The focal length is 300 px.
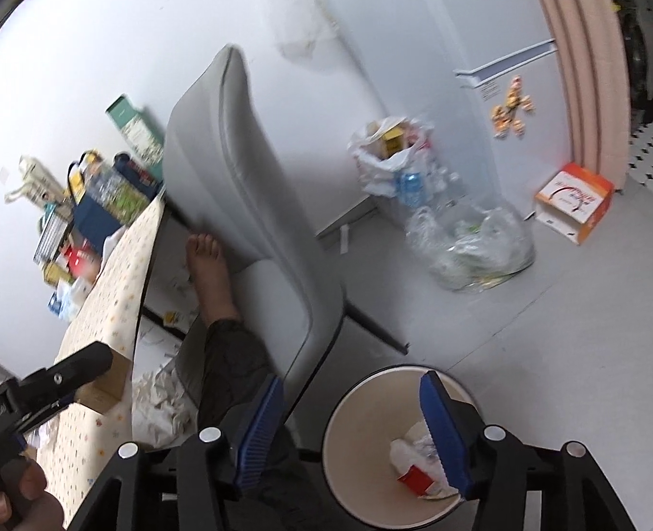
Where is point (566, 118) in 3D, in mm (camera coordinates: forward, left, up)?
(656, -777, 535)

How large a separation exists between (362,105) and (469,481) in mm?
1198

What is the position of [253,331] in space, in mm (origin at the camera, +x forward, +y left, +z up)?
(582, 150, -132)

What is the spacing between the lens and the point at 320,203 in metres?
1.224

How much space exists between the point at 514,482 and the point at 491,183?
0.908 meters

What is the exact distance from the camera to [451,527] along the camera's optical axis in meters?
0.445

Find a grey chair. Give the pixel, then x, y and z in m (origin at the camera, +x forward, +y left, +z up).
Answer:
[254, 202], at (0.376, 0.095, 0.084)

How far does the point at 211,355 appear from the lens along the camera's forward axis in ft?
1.550

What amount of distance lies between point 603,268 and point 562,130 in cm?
47.8

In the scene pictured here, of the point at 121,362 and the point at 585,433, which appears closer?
the point at 121,362

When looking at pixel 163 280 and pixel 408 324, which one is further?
pixel 163 280

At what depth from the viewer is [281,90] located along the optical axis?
919 millimetres

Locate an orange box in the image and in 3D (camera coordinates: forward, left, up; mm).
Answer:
[574,202], at (679, -771, 232)

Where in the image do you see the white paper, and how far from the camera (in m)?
(413,445), 0.498 m

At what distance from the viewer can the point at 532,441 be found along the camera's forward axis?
19.07 inches

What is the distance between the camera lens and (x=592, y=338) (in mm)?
530

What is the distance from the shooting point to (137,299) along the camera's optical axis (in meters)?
0.340

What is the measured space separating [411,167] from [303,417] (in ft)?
2.810

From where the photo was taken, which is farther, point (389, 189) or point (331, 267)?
point (389, 189)

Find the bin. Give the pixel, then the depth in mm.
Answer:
(350, 467), 394 mm

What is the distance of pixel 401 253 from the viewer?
109.4 centimetres

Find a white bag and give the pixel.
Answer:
(389, 159)
